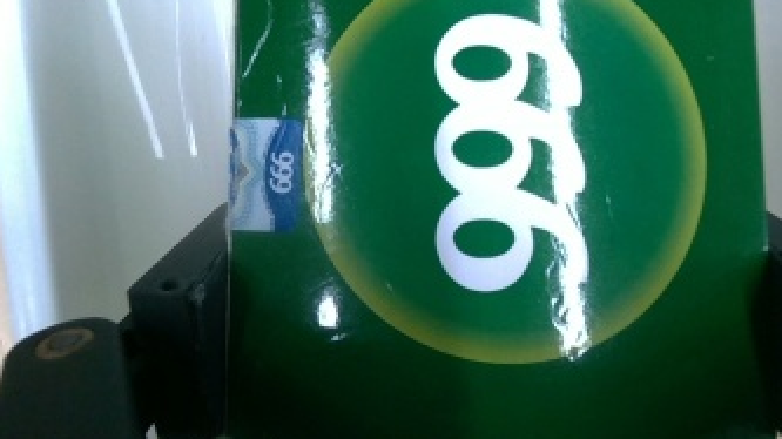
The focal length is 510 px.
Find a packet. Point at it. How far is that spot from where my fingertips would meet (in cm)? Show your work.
Where the fingertips would meet: pixel (480, 219), depth ≈ 11.2 cm
Packet: pixel (499, 242), depth ≈ 7.3 cm
Forward = object depth - fingertip depth = 7.3 - 11.2 = -3.9 cm
Right of the fingertips ≈ 0.0 cm
Down from the fingertips ≈ 0.1 cm
Distance = √(forward² + right² + down²) = √((-3.9)² + 0.0² + 0.1²) = 3.9 cm
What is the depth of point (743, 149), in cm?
7.5
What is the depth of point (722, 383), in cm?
7.4
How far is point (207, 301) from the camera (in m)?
0.067
